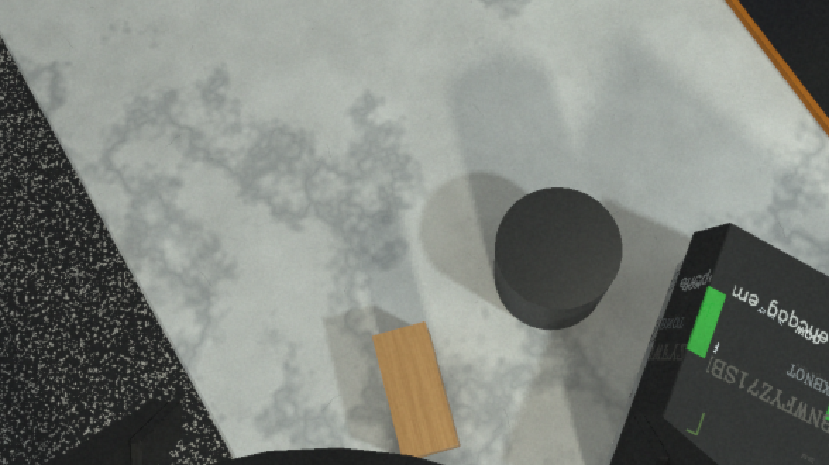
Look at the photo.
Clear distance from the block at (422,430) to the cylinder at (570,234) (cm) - 3.9 centimeters
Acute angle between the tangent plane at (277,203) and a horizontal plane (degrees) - 0°
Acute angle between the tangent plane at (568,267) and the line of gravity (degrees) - 90°
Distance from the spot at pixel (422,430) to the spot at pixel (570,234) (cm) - 10.8 centimeters
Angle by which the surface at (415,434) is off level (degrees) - 0°
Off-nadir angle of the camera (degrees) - 18°
